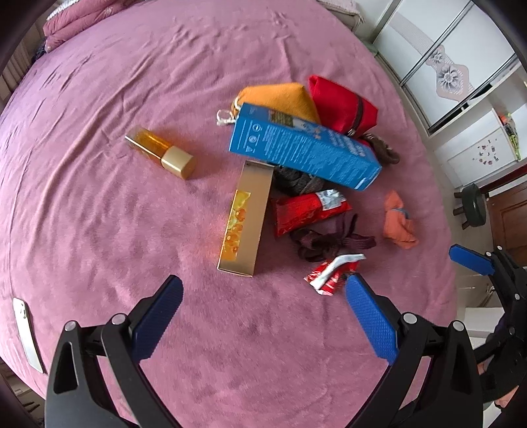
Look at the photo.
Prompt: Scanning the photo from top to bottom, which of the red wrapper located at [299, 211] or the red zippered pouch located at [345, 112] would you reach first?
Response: the red zippered pouch

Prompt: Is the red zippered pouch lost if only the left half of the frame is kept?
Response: yes

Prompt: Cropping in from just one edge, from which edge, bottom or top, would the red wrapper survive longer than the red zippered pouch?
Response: top

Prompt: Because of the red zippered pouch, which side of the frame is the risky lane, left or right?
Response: right

